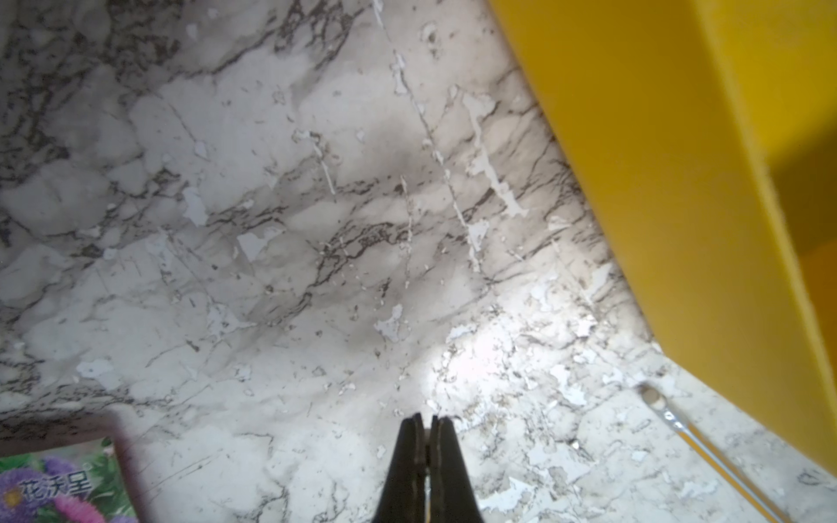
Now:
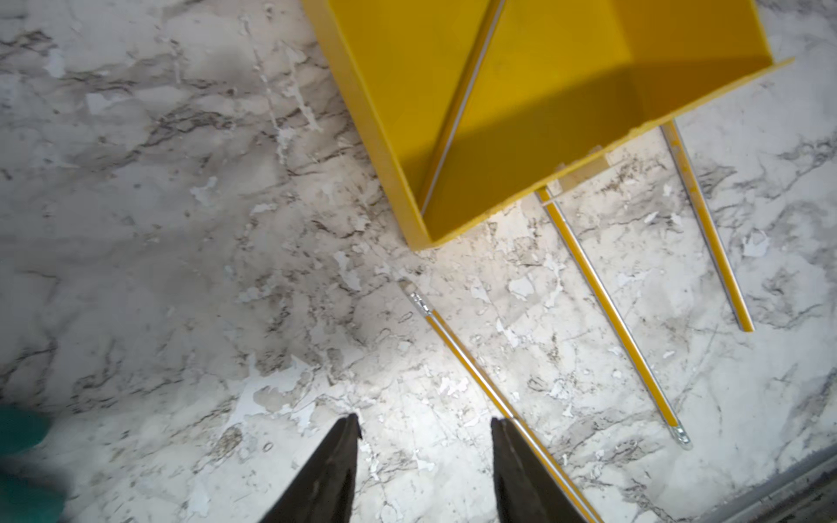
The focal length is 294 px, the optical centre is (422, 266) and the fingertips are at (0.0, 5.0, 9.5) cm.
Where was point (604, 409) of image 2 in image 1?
out of view
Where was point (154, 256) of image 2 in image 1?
[353, 402]
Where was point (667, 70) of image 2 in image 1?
out of view
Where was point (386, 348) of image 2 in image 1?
[617, 460]
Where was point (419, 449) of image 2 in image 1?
out of view
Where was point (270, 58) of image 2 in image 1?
[444, 121]
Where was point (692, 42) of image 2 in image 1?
out of view
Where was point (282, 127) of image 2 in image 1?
[472, 222]
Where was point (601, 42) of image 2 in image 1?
out of view
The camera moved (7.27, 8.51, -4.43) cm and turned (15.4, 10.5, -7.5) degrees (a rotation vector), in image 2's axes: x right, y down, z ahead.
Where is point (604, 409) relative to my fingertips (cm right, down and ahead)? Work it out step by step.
Match in image 1: out of view, so can't triangulate
Estimated depth ~ 18.8 cm
Right of the camera ~ 11.7 cm
Down from the camera ~ 8.5 cm
Offset = (right, down, depth) - fingertips = (11.7, 8.5, 18.8) - (0.0, 5.0, 9.5) = (11.7, 3.5, 9.3) cm
Is that point where the fingertips would close? no
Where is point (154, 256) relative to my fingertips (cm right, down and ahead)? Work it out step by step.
Match in image 1: (353, 402)
Lens distortion: small
Without the rotation = (353, 402) rotated by (-15.4, -10.5, 7.5) degrees = (244, 513)
Shift in y = 513 - 256 = 257 px
Pixels from centre = 513 - 266 = 247 px
Depth = (focal length * move down - pixels from centre * move ahead) / shift = (294 * 8.51 - 247 * (-4.43)) / 257 = (2501.94 - (-1094.21)) / 257 = 3596.15 / 257 = 14.0 cm
Right of the camera = (x - centre x) * depth / focal length = (154 - 422) * 14.0 / 294 = -12.8 cm
Down from the camera = (y - centre y) * depth / focal length = (256 - 266) * 14.0 / 294 = -0.5 cm
Offset = (right, down, depth) - fingertips = (-12.8, -0.5, 14.0) - (0.0, 5.0, 9.5) = (-12.8, -5.5, 4.5) cm
Is that point where the fingertips would close? no
